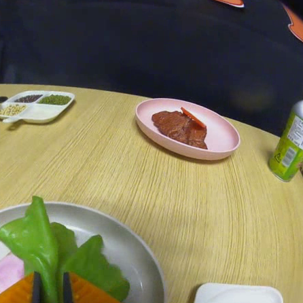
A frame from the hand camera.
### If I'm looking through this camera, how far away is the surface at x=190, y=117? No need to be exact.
about 41 cm

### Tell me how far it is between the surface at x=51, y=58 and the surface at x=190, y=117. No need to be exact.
about 59 cm

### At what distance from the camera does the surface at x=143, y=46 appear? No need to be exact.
about 59 cm

